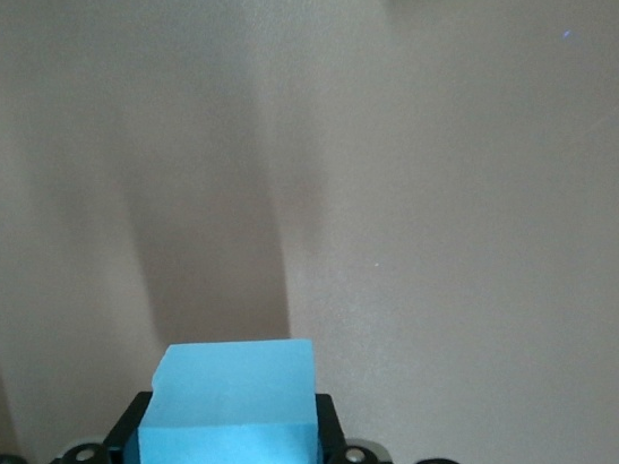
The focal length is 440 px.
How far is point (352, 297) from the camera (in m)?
0.230
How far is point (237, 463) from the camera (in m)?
0.129
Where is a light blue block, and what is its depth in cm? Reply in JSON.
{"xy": [228, 430], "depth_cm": 12.9}
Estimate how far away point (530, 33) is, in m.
0.200
